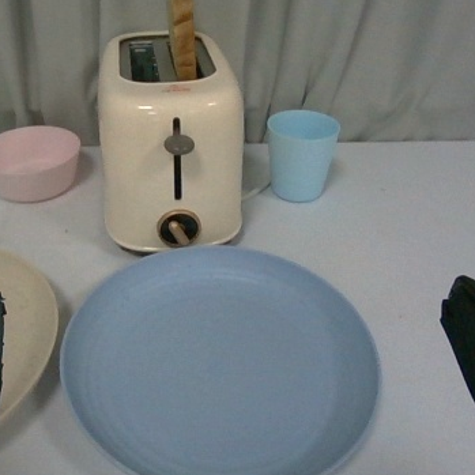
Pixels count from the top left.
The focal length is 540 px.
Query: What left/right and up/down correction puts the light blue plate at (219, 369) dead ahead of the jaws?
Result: Roughly 3.7 centimeters to the right and 25.6 centimeters down.
